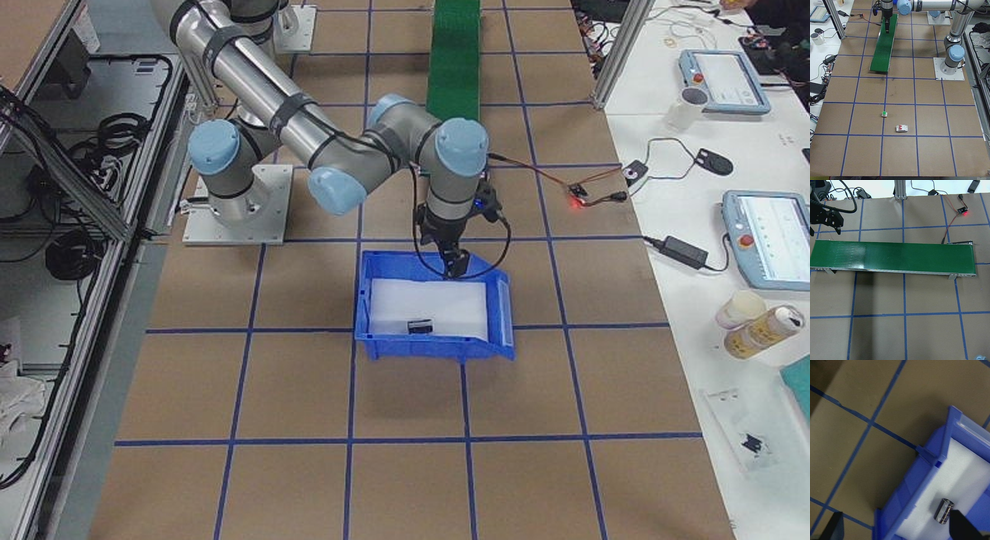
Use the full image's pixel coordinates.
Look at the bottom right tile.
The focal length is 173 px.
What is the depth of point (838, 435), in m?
0.38
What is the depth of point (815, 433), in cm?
37.7
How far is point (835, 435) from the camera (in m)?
0.38
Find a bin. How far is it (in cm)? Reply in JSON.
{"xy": [909, 495], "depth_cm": 31.0}
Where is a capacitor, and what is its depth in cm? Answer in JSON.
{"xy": [943, 511], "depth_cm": 40.6}
